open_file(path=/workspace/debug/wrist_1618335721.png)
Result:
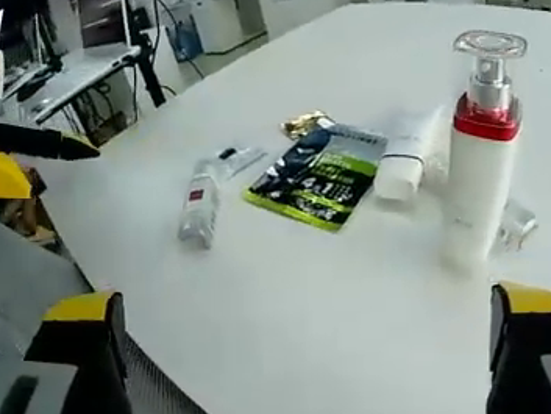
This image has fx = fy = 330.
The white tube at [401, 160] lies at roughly 28.3 centimetres from the camera.
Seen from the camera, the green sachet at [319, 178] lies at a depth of 33.6 centimetres.
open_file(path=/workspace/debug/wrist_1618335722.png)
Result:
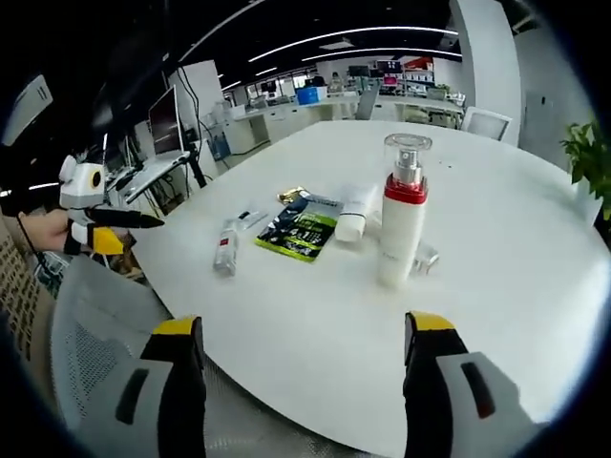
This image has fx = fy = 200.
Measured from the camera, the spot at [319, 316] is 20.9 centimetres away.
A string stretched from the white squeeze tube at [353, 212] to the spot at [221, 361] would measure 27.1 centimetres.
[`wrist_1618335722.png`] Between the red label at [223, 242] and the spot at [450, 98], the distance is 484.8 centimetres.
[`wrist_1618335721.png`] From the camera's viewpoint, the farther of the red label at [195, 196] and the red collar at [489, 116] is the red label.
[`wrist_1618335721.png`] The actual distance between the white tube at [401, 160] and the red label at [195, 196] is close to 20.2 centimetres.
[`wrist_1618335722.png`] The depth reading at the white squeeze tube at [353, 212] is 29.7 centimetres.
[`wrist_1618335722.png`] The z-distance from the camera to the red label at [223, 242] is 30.4 centimetres.
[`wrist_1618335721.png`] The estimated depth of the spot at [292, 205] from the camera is 31.9 centimetres.
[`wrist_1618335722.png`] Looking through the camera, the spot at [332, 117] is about 278.6 centimetres away.
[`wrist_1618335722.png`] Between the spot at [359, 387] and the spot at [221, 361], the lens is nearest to the spot at [359, 387].
